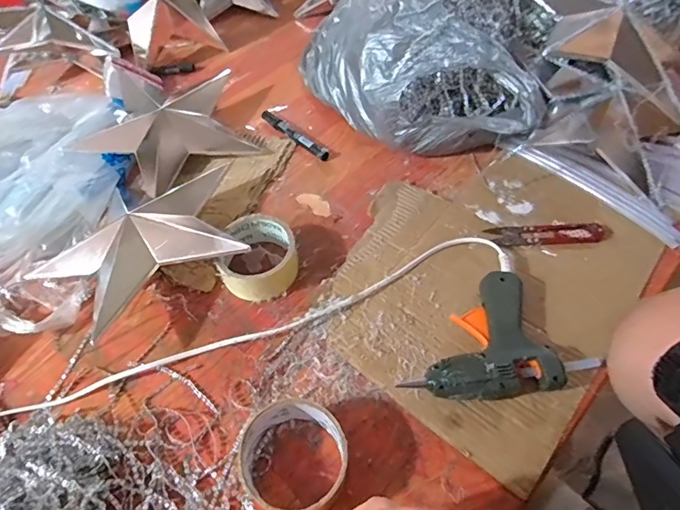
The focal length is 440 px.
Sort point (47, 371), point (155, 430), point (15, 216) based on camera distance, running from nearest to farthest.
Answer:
point (155, 430)
point (47, 371)
point (15, 216)

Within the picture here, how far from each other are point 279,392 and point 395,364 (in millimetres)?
109

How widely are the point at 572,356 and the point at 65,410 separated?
18.45 inches

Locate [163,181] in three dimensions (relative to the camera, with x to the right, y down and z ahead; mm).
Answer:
(-228, -95, 550)

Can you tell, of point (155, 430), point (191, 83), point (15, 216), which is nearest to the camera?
point (155, 430)

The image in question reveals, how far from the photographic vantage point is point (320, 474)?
362 millimetres

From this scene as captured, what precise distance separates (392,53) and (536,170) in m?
0.225

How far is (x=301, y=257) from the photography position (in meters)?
0.496

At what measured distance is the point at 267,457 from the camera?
0.370 m

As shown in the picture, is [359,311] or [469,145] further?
[469,145]

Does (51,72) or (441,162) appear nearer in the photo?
(441,162)

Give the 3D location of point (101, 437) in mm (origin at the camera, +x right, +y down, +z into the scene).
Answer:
(-209, 160, 367)

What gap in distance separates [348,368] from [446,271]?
0.147 metres

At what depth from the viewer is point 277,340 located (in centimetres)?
43.3

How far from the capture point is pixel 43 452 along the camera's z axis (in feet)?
1.148

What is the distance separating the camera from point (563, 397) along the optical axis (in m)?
0.397

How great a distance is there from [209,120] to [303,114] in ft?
0.472

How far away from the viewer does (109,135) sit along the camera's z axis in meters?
0.584

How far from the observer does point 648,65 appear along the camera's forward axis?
1.623 ft

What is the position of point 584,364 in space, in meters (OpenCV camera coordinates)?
(0.210, 0.094, 0.405)

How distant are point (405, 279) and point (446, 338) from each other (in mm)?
74

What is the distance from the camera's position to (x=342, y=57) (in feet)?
1.886

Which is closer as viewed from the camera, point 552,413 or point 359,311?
point 552,413
